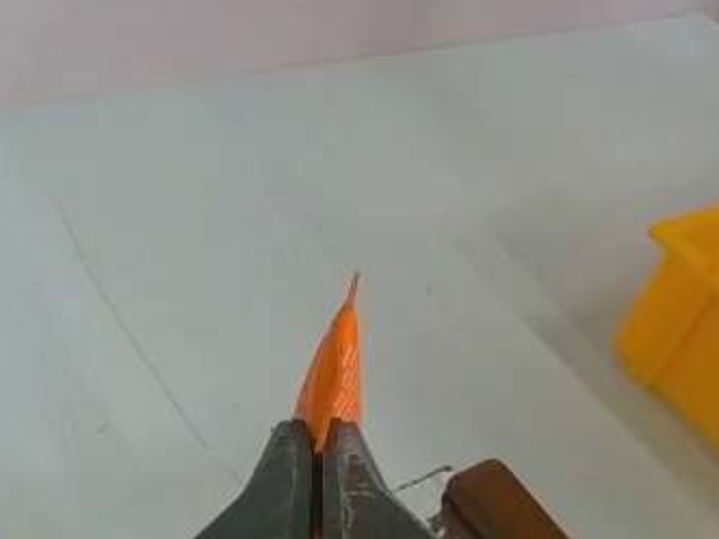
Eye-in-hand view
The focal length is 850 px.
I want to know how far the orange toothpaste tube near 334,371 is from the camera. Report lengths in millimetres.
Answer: Roughly 159 mm.
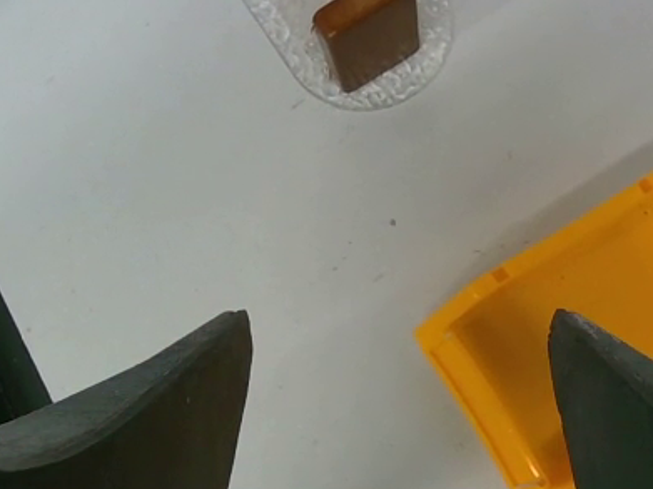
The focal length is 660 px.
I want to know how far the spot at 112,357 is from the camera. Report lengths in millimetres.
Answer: Roughly 439 mm.
